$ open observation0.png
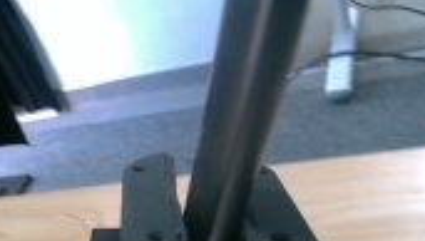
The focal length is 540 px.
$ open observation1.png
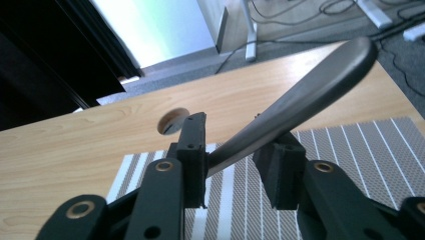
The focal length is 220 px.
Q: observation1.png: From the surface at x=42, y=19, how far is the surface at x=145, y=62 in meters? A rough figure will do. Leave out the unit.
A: 0.9
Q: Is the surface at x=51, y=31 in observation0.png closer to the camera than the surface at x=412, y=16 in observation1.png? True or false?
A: False.
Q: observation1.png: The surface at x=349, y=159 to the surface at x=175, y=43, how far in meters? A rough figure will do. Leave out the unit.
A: 1.7
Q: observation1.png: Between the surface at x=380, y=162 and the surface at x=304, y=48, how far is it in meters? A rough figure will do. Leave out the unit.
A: 1.3
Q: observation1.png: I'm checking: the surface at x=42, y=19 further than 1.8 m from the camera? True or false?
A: False.
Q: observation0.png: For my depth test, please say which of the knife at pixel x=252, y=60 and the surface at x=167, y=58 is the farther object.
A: surface at x=167, y=58
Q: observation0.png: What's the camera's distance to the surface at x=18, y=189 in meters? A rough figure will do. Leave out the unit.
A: 1.6
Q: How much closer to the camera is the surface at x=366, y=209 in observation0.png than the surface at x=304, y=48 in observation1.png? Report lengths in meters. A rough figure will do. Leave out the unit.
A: 1.0
